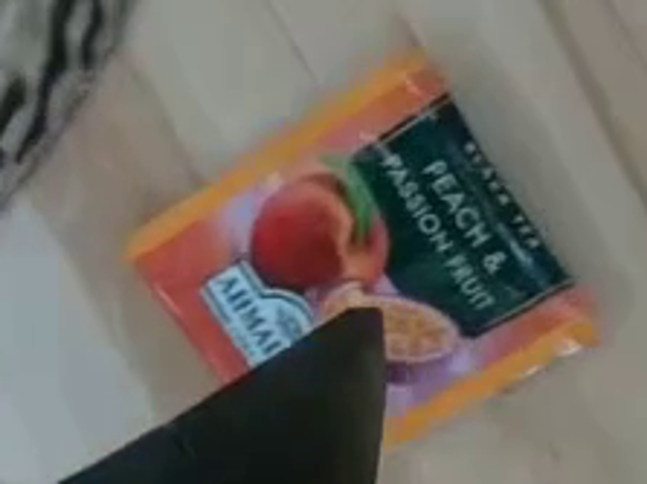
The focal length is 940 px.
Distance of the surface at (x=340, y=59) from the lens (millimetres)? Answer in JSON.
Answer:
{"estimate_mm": 178}
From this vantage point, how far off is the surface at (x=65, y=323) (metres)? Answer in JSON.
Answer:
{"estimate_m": 0.21}
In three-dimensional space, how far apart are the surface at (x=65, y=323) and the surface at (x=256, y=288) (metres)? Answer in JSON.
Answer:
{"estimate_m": 0.04}
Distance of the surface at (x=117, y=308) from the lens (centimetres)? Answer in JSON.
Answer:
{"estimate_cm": 20}
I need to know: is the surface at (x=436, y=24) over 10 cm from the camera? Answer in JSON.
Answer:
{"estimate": true}
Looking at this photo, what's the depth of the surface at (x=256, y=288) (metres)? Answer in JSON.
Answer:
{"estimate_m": 0.19}
